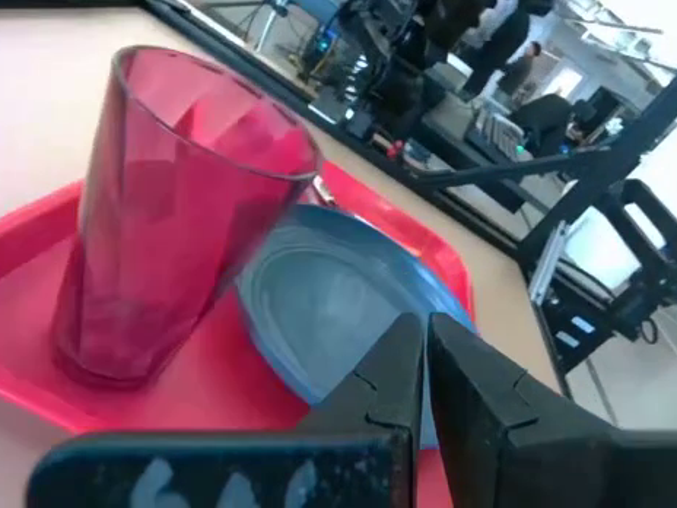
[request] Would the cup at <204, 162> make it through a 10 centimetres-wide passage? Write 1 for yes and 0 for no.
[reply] 1
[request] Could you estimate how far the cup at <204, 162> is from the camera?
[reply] about 16.4 centimetres
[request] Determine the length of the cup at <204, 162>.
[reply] about 16.0 centimetres
